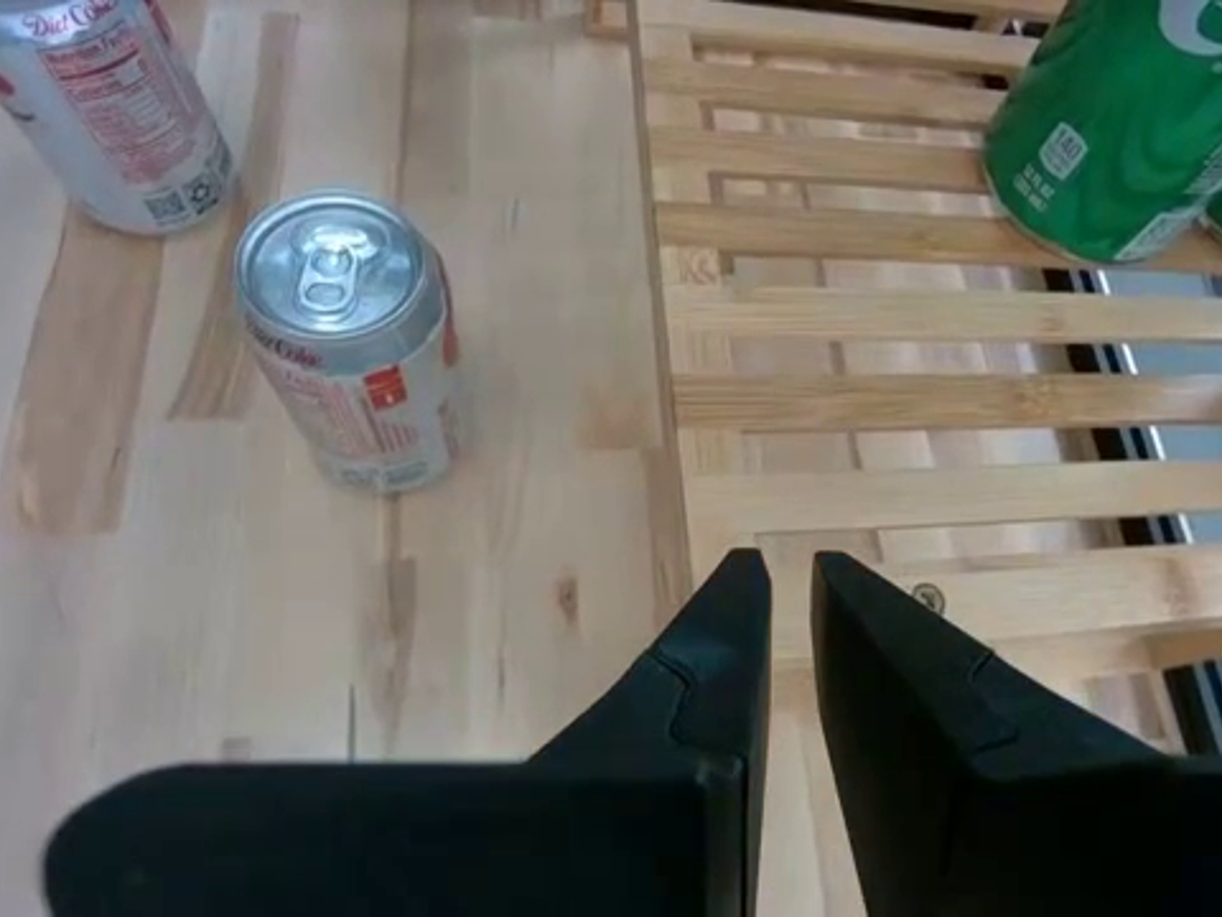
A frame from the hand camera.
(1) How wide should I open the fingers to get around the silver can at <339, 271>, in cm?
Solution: I'd put it at 5.8 cm.
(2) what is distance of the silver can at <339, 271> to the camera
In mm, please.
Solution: It's 249 mm away.
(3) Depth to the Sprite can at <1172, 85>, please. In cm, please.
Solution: 18.8 cm.
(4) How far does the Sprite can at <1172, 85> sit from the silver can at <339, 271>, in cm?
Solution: They're about 22.9 cm apart.
